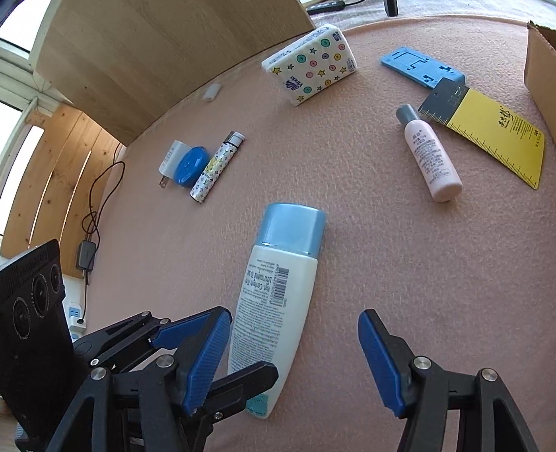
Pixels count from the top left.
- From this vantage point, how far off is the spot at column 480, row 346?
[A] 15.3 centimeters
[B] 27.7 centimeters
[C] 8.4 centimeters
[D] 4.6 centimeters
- C
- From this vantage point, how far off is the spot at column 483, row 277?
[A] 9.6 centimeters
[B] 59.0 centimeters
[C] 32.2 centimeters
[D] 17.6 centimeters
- A
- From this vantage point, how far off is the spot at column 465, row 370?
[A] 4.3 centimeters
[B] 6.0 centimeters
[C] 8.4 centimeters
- C
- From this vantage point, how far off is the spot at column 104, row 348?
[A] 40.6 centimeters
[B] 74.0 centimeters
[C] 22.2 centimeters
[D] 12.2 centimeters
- D
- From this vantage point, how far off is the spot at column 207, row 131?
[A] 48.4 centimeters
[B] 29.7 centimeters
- B
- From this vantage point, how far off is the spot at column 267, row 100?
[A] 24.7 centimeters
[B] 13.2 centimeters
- A
